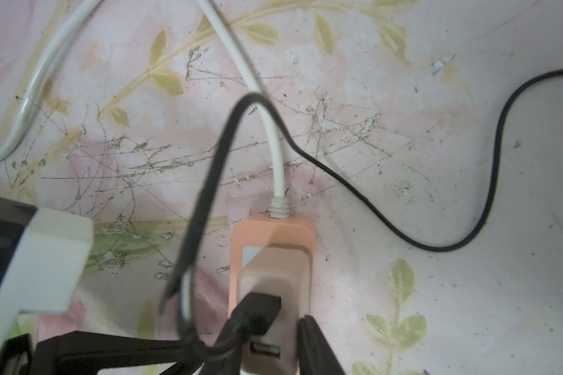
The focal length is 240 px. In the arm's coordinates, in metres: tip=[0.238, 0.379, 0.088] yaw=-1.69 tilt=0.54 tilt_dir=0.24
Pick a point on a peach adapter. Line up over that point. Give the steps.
Peach adapter: at (272, 272)
Where the gripper would land: (268, 330)
Offset right in the picture ≈ 0.002 m
Offset up in the picture ≈ 0.022 m
Picture right, in the arm's axes = (cos(yaw), sin(yaw)) = (cos(-1.69), sin(-1.69)) = (-0.119, -0.993)
Picture up, in the arm's axes = (-sin(yaw), cos(yaw)) = (0.993, -0.119)
Move = offset right × picture right + offset up × picture up = 0.002 × (-0.119, -0.993) + 0.022 × (0.993, -0.119) = (0.022, -0.005) m
Target = tip + move = (0.238, 0.379) + (0.022, -0.005) = (0.260, 0.374) m
Distance to move = √(0.022² + (-0.005)²) = 0.023 m
Already lined up (within 0.02 m)? 0.023 ≥ 0.02, so no
